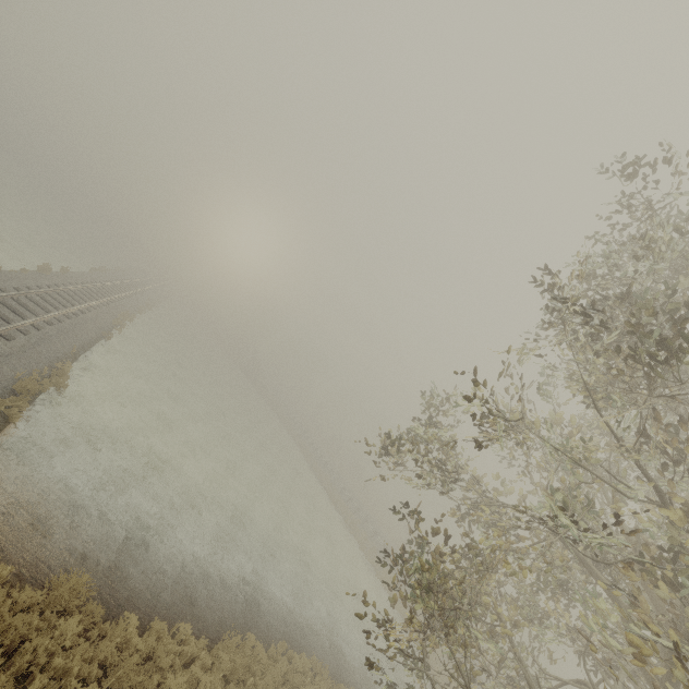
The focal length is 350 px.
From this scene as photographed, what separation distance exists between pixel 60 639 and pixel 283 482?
24264 mm

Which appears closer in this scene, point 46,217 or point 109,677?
point 109,677

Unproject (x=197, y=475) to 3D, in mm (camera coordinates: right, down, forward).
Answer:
(-8030, 7213, 19040)

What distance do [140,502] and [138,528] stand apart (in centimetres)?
149

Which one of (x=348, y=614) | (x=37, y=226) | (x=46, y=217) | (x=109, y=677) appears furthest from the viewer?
(x=46, y=217)

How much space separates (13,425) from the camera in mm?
11278

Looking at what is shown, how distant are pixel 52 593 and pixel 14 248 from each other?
2976cm

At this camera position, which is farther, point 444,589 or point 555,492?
point 444,589

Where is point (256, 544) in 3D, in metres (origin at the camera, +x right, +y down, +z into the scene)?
(-4.44, 10.12, 17.56)

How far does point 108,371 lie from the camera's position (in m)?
21.7

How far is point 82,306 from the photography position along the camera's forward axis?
23.0 m

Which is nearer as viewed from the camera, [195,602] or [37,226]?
[195,602]

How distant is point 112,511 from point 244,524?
26.7 ft

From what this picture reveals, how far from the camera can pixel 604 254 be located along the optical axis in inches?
265

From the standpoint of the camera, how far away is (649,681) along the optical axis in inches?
246

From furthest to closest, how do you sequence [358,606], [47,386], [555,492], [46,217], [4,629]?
[46,217], [358,606], [47,386], [4,629], [555,492]

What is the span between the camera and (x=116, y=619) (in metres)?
8.63

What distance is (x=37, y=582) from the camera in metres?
7.92
